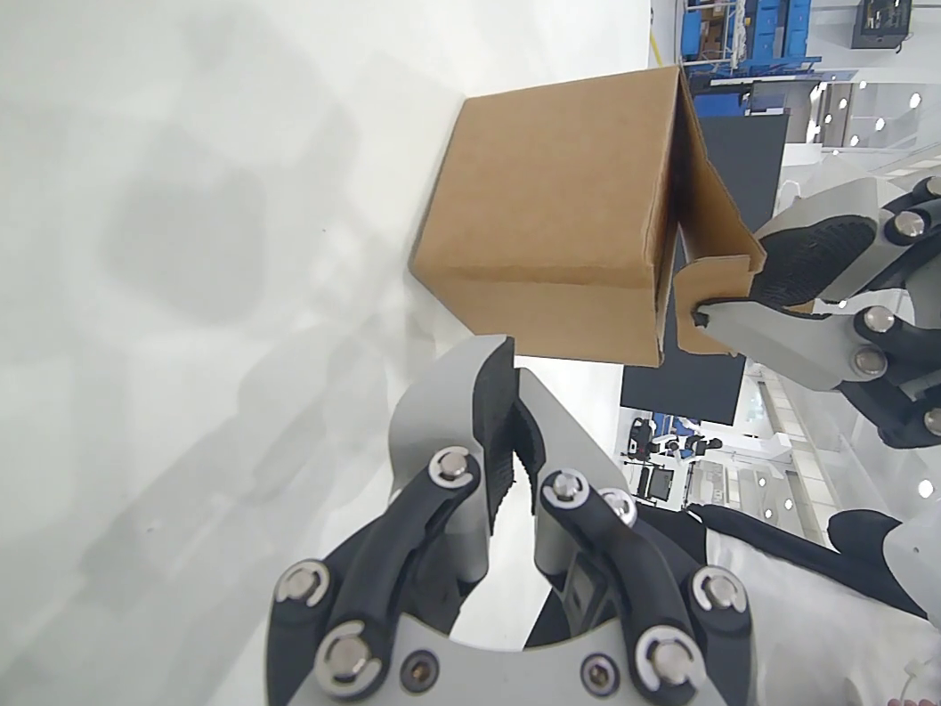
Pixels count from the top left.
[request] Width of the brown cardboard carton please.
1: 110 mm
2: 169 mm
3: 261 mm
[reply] 1
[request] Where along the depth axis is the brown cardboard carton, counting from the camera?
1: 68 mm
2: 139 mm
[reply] 2
